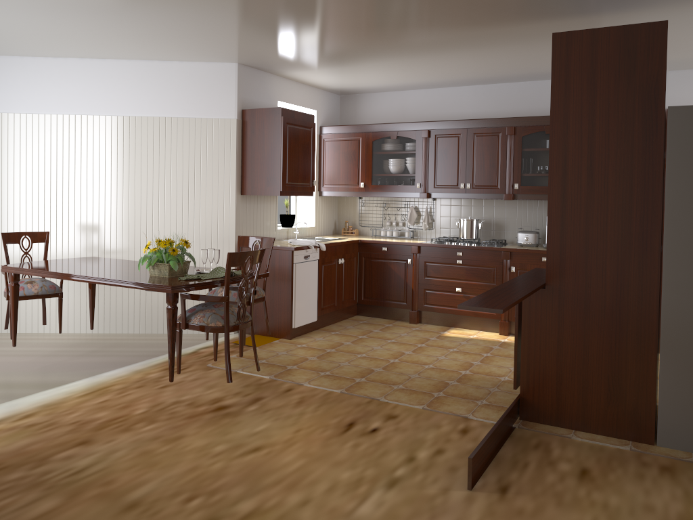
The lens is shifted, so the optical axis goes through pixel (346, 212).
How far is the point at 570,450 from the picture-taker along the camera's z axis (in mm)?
3044

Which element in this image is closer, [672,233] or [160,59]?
[672,233]

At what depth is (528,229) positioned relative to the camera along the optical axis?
19.7 ft

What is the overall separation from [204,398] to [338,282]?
94.1 inches

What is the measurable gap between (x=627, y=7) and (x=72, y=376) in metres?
4.34

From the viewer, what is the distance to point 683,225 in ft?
9.92

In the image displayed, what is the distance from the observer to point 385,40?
453 cm

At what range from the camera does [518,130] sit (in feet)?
18.4

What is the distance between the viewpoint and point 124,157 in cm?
534

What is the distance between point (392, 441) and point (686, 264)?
1.75m

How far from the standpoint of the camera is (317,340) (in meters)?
5.23

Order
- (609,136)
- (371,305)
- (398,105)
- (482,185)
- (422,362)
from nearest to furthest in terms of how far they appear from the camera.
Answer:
1. (609,136)
2. (422,362)
3. (482,185)
4. (371,305)
5. (398,105)

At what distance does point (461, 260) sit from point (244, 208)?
212cm

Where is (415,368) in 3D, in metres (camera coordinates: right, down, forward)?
(0.51, 1.15, 4.41)

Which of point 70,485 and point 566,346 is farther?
point 566,346

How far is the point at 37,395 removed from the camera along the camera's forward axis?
12.2ft

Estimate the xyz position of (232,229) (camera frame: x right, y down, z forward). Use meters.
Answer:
(-1.03, 0.15, 5.42)

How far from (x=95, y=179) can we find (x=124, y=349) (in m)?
1.55

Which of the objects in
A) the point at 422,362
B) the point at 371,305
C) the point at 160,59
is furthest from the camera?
the point at 371,305

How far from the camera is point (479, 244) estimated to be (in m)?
5.81

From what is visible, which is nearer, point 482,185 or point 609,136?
point 609,136

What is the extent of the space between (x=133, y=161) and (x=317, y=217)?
213 centimetres

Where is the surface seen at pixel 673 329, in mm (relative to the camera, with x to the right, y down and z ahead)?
(1666, 598, 3053)
